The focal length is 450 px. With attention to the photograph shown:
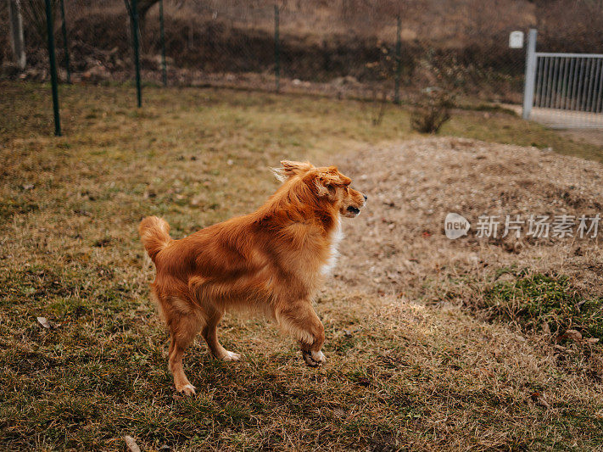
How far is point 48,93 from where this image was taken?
1039 cm

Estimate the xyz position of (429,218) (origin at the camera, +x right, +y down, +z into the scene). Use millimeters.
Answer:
(1703, -101, 5981)

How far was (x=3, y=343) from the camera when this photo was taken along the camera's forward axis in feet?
10.6

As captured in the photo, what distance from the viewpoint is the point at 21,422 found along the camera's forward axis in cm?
258

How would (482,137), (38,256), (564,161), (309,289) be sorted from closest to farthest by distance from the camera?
(309,289)
(38,256)
(564,161)
(482,137)

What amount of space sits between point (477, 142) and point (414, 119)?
3.09 m

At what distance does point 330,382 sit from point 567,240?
10.7 feet

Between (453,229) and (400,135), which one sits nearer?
(453,229)

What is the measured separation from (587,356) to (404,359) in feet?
4.67

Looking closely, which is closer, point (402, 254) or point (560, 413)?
point (560, 413)

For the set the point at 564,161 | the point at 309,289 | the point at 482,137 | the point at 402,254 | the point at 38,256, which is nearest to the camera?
the point at 309,289

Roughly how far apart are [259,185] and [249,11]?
14.0 metres

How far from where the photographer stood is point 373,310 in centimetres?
416

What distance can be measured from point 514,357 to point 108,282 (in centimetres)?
360

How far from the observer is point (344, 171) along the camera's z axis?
27.3ft

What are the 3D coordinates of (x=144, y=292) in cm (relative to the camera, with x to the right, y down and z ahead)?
(-149, 63, 421)

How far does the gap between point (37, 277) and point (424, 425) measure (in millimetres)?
3531

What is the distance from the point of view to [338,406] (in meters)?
3.02

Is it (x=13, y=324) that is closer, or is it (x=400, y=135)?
(x=13, y=324)

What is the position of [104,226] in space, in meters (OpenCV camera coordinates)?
(-2.40, 0.00, 5.39)

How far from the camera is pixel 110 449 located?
8.23 ft

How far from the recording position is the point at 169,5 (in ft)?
57.5

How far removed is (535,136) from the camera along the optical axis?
10.7 metres
